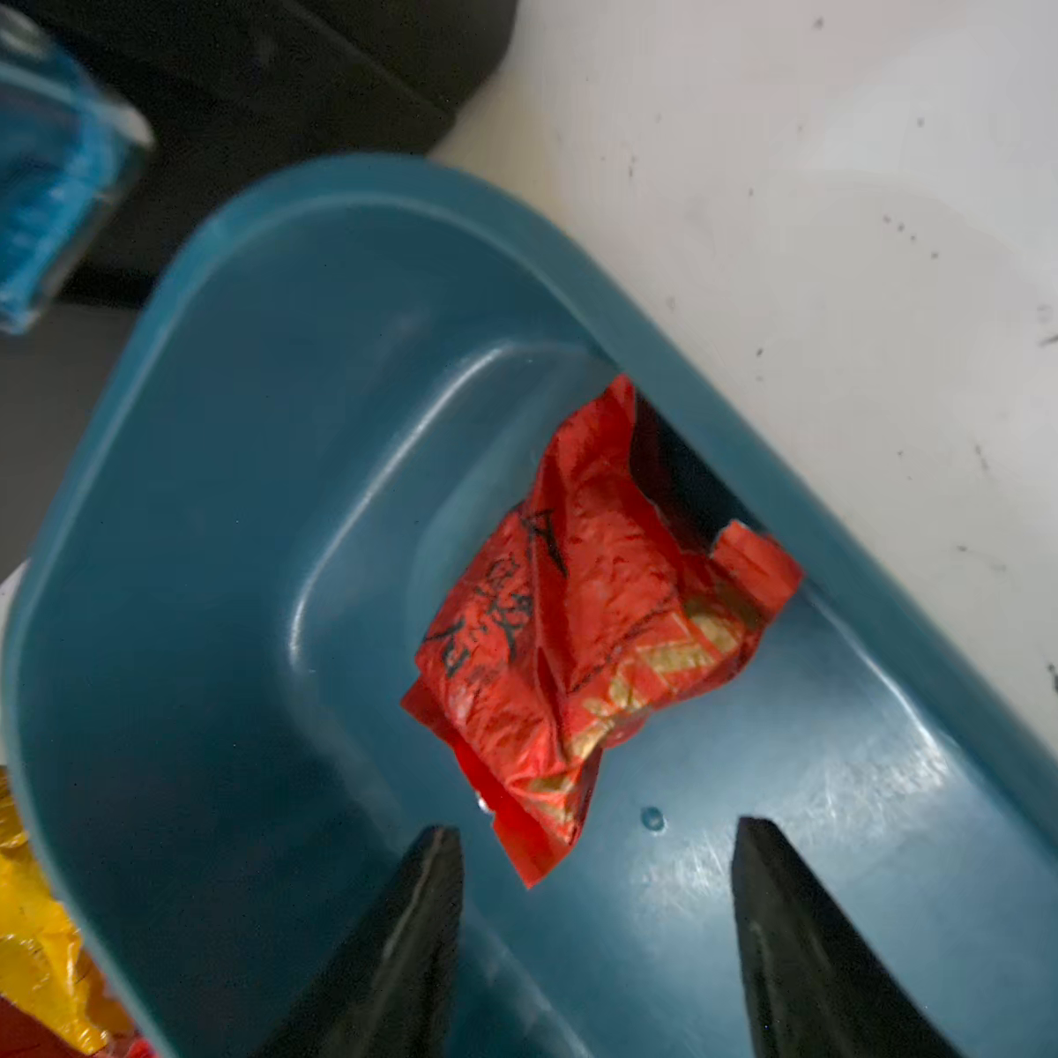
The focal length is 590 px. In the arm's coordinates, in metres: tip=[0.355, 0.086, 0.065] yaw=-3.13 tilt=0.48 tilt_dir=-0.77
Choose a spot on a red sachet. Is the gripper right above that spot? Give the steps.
Red sachet: pixel (596, 622)
Spot straight below the gripper: (668, 715)
Offset right in the image ≈ -0.006 m
Offset up in the image ≈ 0.031 m
Image right, in the arm's axes = (cos(yaw), sin(yaw)) = (cos(-3.13), sin(-3.13)) = (-1.000, -0.012)
Image up, in the arm's axes = (-sin(yaw), cos(yaw)) = (0.012, -1.000)
Move = offset right × image right + offset up × image up = -0.006 × (-1.000, -0.012) + 0.031 × (0.012, -1.000) = (0.006, -0.031) m
New position = tip + move = (0.355, 0.086) + (0.006, -0.031) = (0.361, 0.055) m
Distance to move = √(0.006² + (-0.031)²) = 0.032 m
Lined up (within 0.02 m)? 0.032 ≥ 0.02, so no
